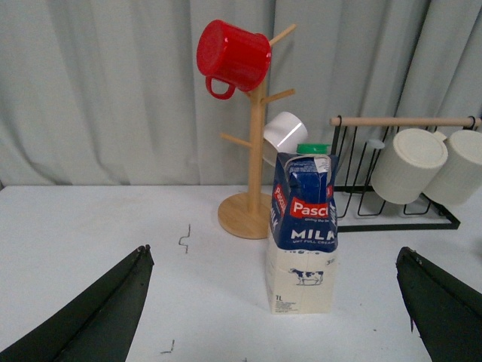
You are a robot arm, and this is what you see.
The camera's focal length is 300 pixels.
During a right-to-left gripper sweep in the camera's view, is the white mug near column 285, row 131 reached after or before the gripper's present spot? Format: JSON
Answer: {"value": "before"}
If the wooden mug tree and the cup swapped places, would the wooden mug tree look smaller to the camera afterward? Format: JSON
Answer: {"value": "no"}
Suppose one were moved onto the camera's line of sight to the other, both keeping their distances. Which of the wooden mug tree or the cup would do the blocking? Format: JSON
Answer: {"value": "the cup"}
